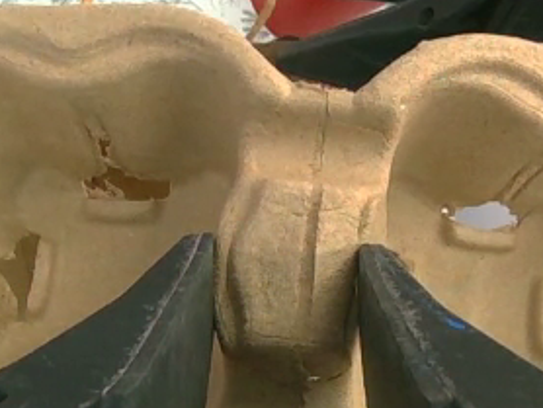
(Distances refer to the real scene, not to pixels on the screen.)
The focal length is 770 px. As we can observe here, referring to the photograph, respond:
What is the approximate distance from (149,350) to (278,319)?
49mm

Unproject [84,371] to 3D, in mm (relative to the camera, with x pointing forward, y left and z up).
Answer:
(83, 20, -18)

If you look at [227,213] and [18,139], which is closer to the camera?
[227,213]

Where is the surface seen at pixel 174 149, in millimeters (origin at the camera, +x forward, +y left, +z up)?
(175, 22, 13)

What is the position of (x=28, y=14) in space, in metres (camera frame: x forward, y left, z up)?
(0.157, 0.050, 0.039)

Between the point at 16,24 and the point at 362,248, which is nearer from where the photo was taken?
the point at 362,248

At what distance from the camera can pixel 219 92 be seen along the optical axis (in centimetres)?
15.5

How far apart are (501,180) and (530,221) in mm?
17

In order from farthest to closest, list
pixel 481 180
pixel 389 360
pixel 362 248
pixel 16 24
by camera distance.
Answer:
1. pixel 481 180
2. pixel 16 24
3. pixel 362 248
4. pixel 389 360

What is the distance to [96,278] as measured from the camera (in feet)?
0.602

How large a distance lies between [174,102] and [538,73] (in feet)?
0.248

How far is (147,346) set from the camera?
91mm

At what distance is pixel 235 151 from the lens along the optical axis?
164mm

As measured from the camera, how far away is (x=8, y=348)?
0.602ft

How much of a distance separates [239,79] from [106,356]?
75 millimetres

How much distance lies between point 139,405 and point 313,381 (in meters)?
0.074

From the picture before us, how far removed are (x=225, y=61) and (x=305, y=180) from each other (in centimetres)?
2.9

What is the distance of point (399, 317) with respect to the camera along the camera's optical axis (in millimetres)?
101

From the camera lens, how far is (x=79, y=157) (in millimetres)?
179

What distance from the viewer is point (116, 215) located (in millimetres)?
185

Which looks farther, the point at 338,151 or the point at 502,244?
the point at 502,244

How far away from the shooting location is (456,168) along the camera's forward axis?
17.5cm

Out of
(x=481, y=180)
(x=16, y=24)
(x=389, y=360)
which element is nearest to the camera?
(x=389, y=360)
